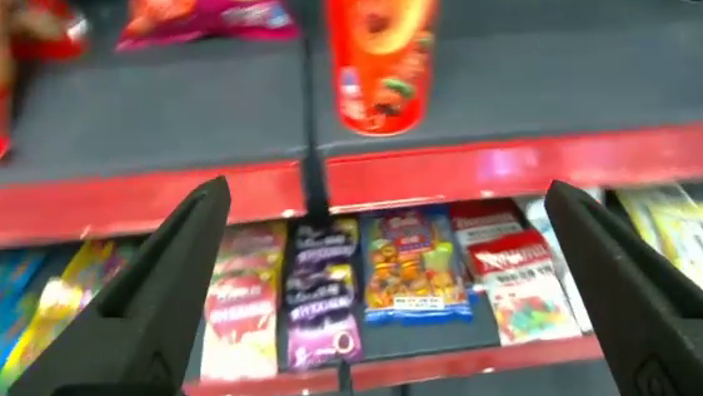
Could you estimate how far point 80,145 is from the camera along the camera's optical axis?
29.9cm

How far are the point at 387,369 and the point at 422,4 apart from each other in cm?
51.7

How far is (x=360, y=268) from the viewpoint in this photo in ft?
2.19

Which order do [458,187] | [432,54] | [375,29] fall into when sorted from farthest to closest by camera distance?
1. [432,54]
2. [458,187]
3. [375,29]

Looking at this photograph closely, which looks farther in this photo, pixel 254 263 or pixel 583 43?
pixel 254 263

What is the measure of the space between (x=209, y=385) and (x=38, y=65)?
0.45m

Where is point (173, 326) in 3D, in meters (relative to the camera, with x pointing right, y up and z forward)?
(-0.038, -0.027, 0.086)

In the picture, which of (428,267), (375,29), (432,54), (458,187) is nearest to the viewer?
(375,29)

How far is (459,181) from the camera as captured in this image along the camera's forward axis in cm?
28.6

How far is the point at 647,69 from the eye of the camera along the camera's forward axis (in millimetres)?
333

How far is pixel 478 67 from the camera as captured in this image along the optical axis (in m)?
0.35

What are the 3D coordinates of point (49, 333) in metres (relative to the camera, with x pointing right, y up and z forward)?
(-0.511, -0.230, 0.685)

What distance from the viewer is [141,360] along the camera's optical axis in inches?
2.85

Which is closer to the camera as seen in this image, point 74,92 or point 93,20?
point 74,92

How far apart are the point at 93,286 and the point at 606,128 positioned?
798 mm

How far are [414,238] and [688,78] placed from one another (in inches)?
16.87

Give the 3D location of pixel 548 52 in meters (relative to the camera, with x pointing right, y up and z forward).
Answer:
(0.175, 0.129, 0.359)

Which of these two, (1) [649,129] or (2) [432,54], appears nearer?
(1) [649,129]

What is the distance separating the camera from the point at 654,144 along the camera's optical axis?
0.28 m

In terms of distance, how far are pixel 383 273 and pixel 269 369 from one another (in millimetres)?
221

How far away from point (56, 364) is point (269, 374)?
1.877 feet

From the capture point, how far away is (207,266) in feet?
0.35

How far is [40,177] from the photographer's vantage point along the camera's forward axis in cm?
27.7
